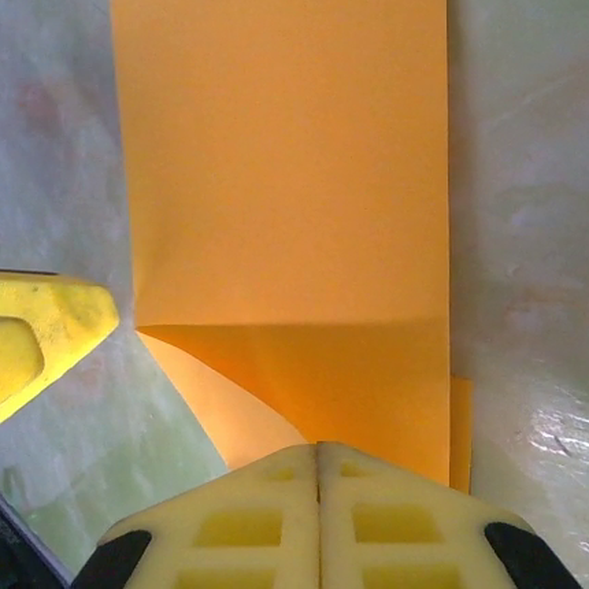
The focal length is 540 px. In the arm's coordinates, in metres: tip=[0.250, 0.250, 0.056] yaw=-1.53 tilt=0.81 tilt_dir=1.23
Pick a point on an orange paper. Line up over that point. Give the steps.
Orange paper: at (281, 60)
Where the gripper would land: (441, 396)
Error right in the image ≈ -0.046 m
Error up in the image ≈ 0.080 m
Image right, in the arm's axes = (cos(yaw), sin(yaw)) = (cos(-1.53), sin(-1.53)) = (0.041, -0.999)
Image up, in the arm's axes = (-sin(yaw), cos(yaw)) = (0.999, 0.041)
Move = error right * image right + error up * image up = -0.046 * (0.041, -0.999) + 0.080 * (0.999, 0.041) = (0.078, 0.049) m
Target = tip + move = (0.250, 0.250) + (0.078, 0.049) = (0.328, 0.299) m
Distance to move = sqrt(0.078^2 + 0.049^2) = 0.092 m
Lined up before the move (within 0.02 m)? 0.092 >= 0.02, so no
